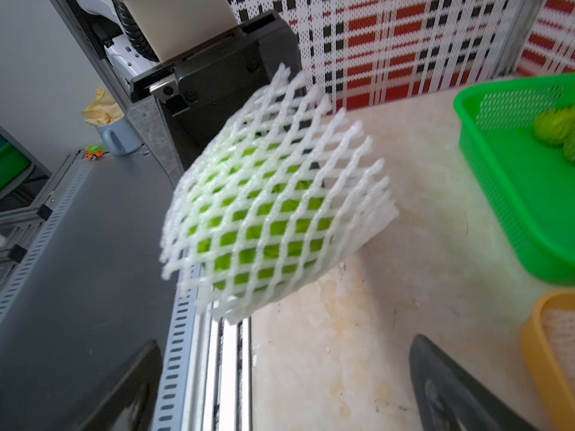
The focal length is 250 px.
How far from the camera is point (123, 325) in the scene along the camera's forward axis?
1.342 ft

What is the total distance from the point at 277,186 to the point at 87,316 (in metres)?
0.513

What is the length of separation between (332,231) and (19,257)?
751 mm

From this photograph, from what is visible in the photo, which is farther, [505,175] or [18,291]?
[18,291]

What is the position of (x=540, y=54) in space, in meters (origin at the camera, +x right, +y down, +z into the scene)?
(0.622, -0.372, 0.636)

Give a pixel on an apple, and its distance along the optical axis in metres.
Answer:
[257,229], 0.092 metres

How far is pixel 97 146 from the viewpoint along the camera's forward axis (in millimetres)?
760

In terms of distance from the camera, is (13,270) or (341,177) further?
(13,270)

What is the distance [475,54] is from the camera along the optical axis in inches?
27.63

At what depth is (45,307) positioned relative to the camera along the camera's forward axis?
0.452 m

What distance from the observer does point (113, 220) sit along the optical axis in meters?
0.565

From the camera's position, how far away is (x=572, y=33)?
0.563 metres

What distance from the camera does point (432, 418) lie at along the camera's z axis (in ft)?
0.285

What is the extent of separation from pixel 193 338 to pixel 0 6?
797 millimetres

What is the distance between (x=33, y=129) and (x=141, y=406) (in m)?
1.005

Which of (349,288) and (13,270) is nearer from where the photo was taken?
(349,288)

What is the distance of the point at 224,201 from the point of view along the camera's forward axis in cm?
9.2

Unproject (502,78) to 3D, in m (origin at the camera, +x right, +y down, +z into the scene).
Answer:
(0.602, -0.359, 0.721)
